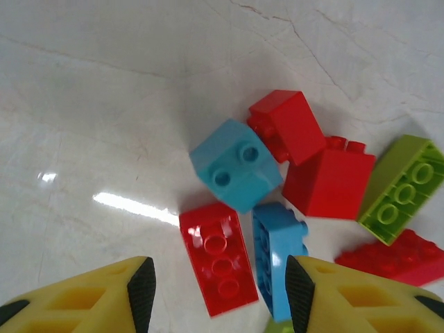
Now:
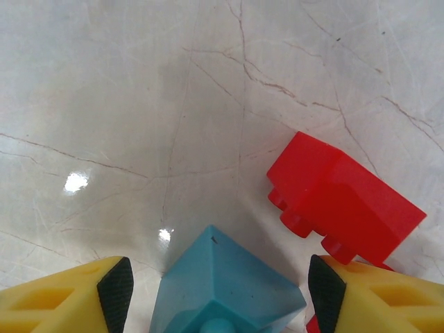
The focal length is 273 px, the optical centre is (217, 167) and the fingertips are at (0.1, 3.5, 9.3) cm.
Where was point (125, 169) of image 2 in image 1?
[156, 74]
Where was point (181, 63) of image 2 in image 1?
out of view
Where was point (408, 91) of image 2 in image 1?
[329, 4]
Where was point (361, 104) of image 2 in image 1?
[303, 15]
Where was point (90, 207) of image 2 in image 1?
[133, 105]
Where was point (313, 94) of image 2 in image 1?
[272, 10]
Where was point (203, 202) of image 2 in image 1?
[210, 94]
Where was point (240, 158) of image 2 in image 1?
[231, 59]
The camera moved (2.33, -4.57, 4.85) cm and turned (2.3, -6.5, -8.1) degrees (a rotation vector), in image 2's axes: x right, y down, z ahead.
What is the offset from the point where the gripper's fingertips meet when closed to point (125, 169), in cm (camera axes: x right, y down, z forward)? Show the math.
Same point in image 1: (156, 74)
Lens distortion: small
Corrected for the turn = (156, 74) rotated by (-2.3, 6.5, 8.1) degrees = (201, 82)
Disparity in y = 82 − 169 = -87 px
Pixels from centre = 82 − 167 = -85 px
Depth = (focal length × move down − pixels from centre × move ahead) ÷ disparity = (273 × (-4.57) − (-85) × 4.85) ÷ (-87) = (-1247.61 − (-412.25)) ÷ (-87) = -835.36 ÷ (-87) = 9.6 cm
Right of the camera = (x − centre x) × depth ÷ focal length = (125 − 217) × 9.6 ÷ 273 = -3.2 cm
Down from the camera = (y − centre y) × depth ÷ focal length = (169 − 167) × 9.6 ÷ 273 = 0.1 cm
From the fingertips = (right, down, depth) − fingertips = (-3.2, 0.1, 9.6) − (0.1, 3.5, 9.3) = (-3.3, -3.4, 0.3) cm
Would the fingertips close on that exact spot? no
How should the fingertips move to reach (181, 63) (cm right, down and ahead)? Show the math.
Same point in image 1: out of view, so can't triangulate
Depth by eye ≈ 8.6 cm
Right of the camera = (x − centre x) × depth ÷ focal length = (181 − 217) × 8.6 ÷ 273 = -1.1 cm
Down from the camera = (y − centre y) × depth ÷ focal length = (63 − 167) × 8.6 ÷ 273 = -3.3 cm
From the fingertips = (right, down, depth) − fingertips = (-1.1, -3.3, 8.6) − (0.1, 3.5, 9.3) = (-1.2, -6.8, -0.7) cm
Would the fingertips close on that exact spot? no
